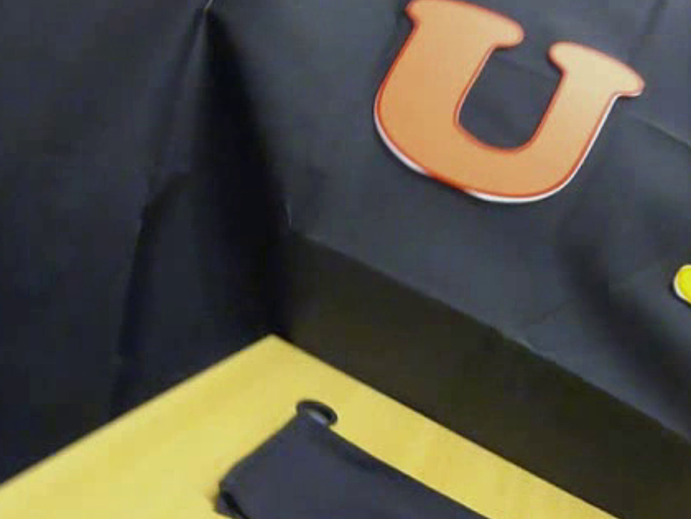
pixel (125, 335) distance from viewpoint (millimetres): 764
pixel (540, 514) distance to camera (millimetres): 546
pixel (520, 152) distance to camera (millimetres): 629
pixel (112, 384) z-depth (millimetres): 757
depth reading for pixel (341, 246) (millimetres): 685
